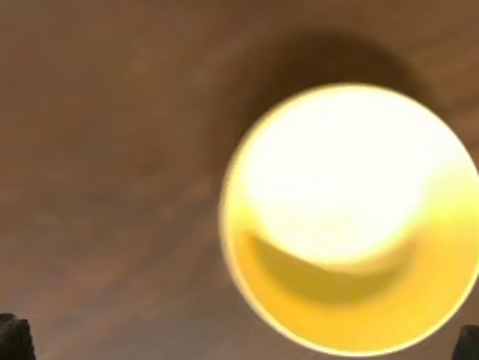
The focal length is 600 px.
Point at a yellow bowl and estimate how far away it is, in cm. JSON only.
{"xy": [356, 307], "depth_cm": 29.5}
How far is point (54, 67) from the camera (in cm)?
31.0
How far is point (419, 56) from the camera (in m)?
0.325
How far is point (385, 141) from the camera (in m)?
0.301
